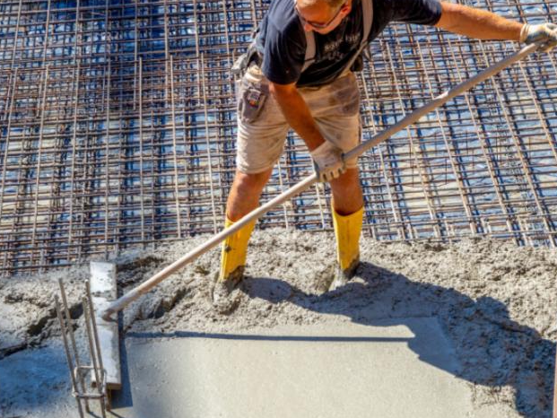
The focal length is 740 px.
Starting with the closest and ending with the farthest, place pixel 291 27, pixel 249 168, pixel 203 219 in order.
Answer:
pixel 291 27 < pixel 249 168 < pixel 203 219

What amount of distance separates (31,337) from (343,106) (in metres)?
1.77

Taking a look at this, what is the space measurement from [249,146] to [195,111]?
129 centimetres

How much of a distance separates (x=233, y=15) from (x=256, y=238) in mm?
1926

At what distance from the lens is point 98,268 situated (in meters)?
3.63

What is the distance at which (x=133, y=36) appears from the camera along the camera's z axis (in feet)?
16.3

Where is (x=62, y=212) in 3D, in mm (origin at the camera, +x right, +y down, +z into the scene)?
(-1198, 17, 4047)

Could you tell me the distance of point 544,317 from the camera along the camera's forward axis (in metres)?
3.48

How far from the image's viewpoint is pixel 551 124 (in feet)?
14.9

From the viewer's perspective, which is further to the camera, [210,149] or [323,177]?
[210,149]

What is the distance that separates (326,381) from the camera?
3240mm

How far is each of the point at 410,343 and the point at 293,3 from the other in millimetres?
1609

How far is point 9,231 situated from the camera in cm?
395

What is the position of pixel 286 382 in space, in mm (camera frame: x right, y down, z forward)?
(34, 753, 3227)

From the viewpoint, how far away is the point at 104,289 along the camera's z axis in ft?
11.6

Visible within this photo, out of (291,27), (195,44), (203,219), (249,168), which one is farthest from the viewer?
(195,44)

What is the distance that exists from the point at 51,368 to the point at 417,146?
243 cm

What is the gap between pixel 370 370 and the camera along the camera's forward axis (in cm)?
329

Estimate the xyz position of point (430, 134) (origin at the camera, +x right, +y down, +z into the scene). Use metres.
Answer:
(0.91, -0.44, 4.49)

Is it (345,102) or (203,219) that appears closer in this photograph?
(345,102)

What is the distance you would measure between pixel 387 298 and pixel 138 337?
47.2 inches

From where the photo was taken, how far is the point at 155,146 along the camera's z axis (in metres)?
4.38

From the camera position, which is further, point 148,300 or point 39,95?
point 39,95
